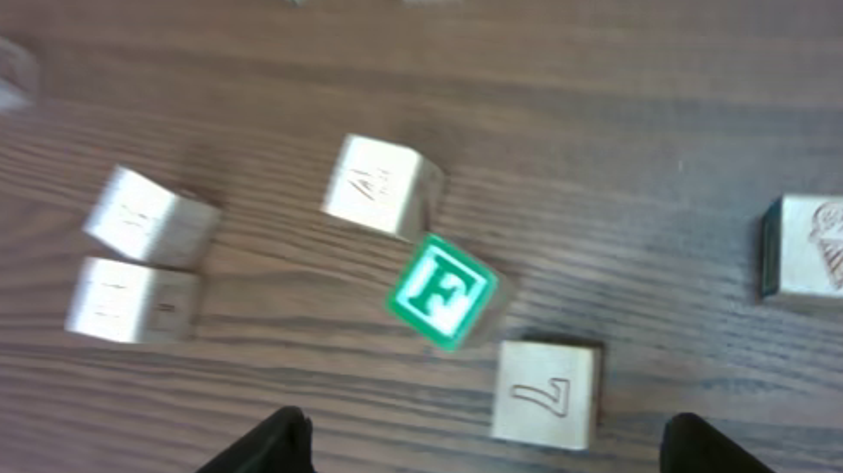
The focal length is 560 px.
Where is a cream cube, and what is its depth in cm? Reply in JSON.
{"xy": [132, 308], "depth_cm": 21.9}
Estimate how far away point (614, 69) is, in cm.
21.9
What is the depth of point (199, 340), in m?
0.243
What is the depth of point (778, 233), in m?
0.166
